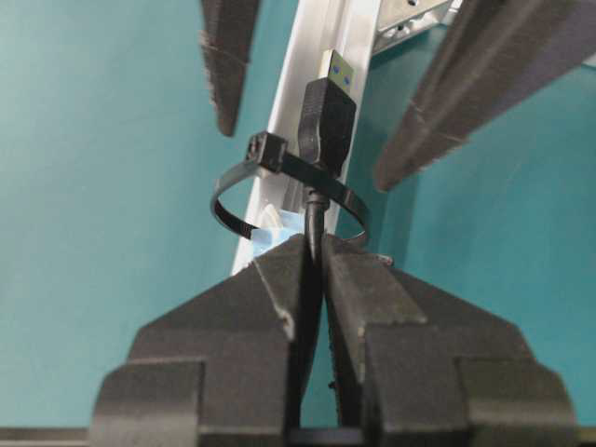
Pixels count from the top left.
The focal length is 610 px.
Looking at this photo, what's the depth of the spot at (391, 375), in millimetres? It's roughly 76 millimetres from the lens.
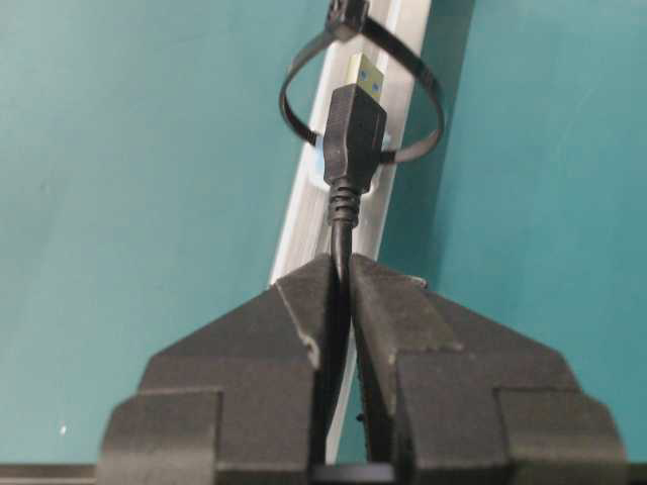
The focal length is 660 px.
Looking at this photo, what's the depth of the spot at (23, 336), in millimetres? It's roughly 199 millimetres from the lens.
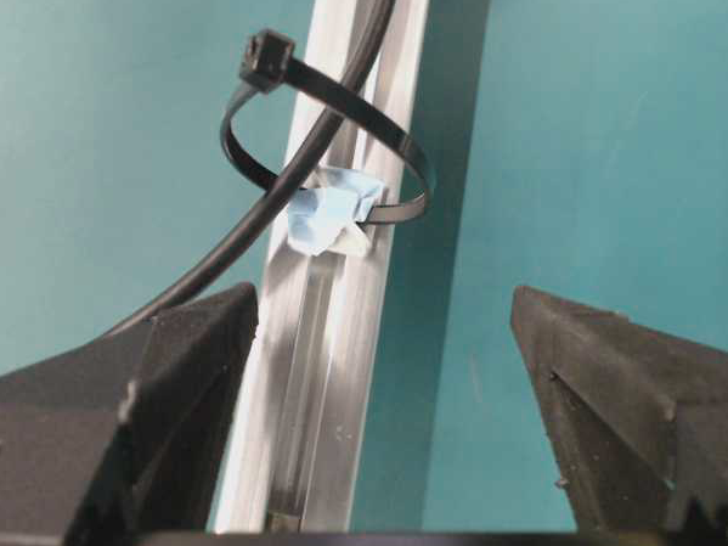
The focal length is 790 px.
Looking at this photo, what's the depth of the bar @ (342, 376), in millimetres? It's roughly 181 millimetres from the lens.
